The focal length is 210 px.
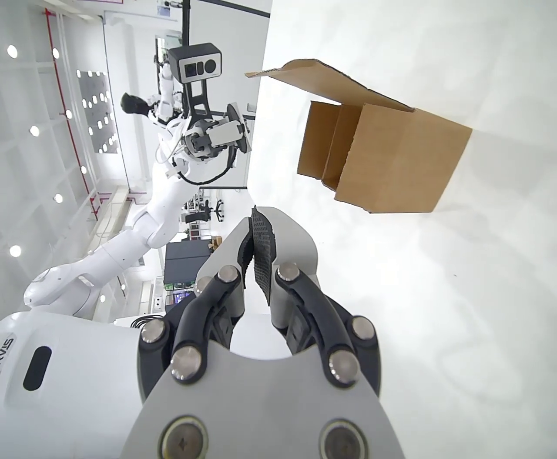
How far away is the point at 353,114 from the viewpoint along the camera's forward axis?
0.197 metres

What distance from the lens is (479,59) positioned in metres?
0.149

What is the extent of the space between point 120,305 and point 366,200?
689.5cm

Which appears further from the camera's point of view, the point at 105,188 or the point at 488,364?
the point at 105,188

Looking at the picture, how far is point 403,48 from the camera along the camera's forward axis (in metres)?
0.210

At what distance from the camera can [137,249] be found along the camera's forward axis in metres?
0.541

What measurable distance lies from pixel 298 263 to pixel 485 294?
0.599 ft

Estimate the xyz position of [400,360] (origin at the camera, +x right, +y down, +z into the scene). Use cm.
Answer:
(15.2, 16.4, 23.5)

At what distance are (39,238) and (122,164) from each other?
2.740m

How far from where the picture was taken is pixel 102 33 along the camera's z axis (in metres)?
4.345

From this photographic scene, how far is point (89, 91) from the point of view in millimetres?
4893

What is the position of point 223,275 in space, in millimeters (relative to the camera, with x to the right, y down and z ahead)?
(-20, 22, 87)

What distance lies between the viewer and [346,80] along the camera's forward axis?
0.355ft

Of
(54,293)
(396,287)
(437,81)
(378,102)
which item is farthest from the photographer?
(54,293)

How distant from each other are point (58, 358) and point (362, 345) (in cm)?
47.9

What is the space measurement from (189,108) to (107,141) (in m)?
7.216

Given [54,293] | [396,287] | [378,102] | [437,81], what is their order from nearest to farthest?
[378,102], [437,81], [396,287], [54,293]

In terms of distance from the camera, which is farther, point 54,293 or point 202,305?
point 54,293

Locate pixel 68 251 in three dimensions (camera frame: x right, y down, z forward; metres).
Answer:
(-4.969, 0.730, 4.879)

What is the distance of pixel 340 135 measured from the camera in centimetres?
20.6

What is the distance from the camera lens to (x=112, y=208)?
5.866 metres

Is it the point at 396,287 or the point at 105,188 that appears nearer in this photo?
the point at 396,287

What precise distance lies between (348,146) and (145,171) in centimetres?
720.3
